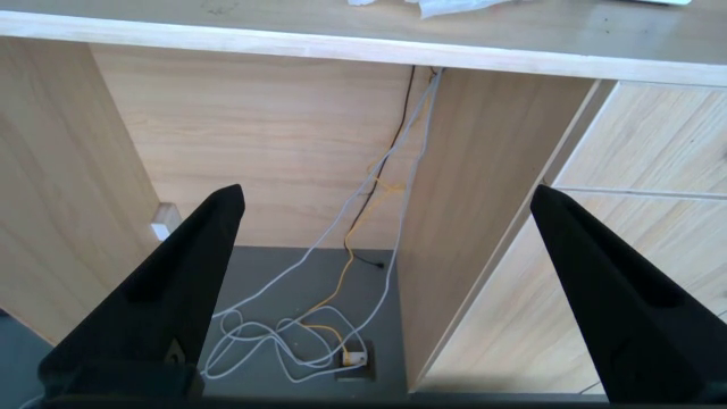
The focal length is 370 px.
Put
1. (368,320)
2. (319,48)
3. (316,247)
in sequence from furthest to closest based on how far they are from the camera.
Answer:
1. (316,247)
2. (368,320)
3. (319,48)

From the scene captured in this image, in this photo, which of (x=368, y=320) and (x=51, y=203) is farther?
(x=368, y=320)

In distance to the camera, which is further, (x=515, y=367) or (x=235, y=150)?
(x=235, y=150)

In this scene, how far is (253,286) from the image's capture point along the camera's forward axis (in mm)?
1201

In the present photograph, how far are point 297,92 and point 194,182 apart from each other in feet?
1.39

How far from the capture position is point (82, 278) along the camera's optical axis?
808 mm

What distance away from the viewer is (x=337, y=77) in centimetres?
84.1

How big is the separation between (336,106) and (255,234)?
56.0 centimetres

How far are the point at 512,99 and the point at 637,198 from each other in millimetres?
186

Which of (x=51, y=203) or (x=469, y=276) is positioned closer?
(x=469, y=276)

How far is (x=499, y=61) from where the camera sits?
0.955 ft

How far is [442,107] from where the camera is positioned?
80.4 centimetres

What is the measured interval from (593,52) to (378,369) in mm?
976

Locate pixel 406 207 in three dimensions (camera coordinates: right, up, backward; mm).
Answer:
(120, 19, -1143)

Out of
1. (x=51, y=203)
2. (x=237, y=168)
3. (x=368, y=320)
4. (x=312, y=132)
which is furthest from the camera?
(x=368, y=320)

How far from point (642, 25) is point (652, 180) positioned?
0.15 meters

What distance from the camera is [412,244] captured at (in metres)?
1.05

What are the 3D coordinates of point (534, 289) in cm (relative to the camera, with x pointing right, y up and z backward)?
(25.3, -11.3, -57.9)

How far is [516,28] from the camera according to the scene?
32.0cm

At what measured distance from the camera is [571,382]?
0.92 meters

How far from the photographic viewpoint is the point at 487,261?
0.56 metres

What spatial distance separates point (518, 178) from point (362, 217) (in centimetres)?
73.4

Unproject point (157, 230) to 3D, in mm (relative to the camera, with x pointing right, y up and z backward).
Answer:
(-591, -45, -1087)
